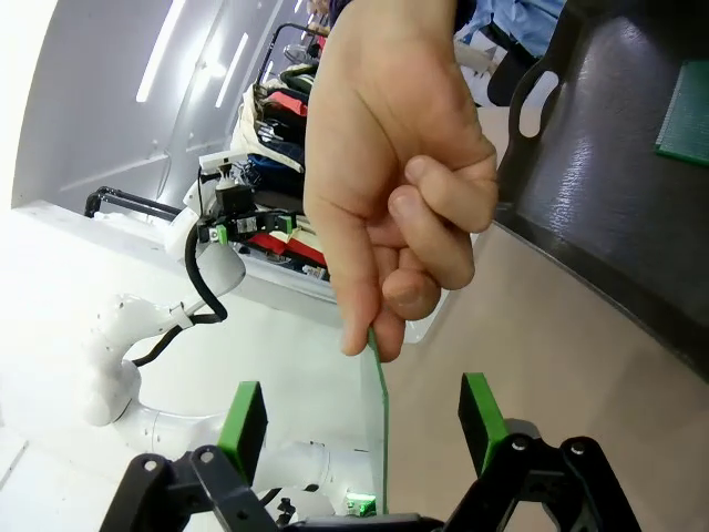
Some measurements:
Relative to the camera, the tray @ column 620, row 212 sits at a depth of 241 mm.
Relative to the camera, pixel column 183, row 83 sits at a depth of 3311 mm.
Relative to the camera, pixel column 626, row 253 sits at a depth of 228 mm.
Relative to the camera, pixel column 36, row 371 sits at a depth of 1830 mm.
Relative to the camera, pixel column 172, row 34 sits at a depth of 2590 mm.
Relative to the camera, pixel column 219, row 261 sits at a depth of 735 mm.
